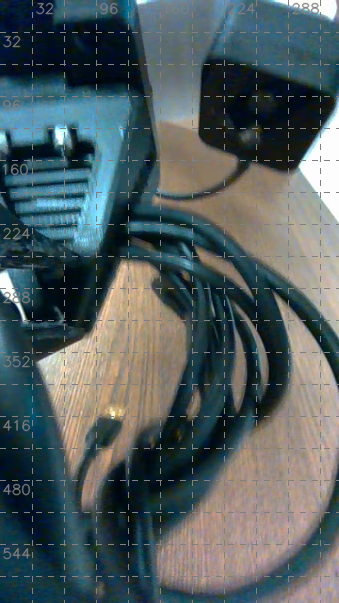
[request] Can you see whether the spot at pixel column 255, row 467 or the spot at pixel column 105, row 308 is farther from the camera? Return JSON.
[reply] {"value": "spot at pixel column 105, row 308"}
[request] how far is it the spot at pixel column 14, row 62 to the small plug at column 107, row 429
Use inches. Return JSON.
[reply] {"value_in": 7.9}
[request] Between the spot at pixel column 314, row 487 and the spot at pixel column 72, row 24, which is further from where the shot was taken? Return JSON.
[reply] {"value": "spot at pixel column 314, row 487"}
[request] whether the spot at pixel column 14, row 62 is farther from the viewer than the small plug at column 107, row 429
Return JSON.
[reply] {"value": false}
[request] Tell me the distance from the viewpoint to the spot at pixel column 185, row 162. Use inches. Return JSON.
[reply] {"value_in": 24.7}
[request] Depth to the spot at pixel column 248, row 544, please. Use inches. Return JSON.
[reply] {"value_in": 7.4}
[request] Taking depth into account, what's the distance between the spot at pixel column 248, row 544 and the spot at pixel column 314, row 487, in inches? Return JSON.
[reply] {"value_in": 2.8}
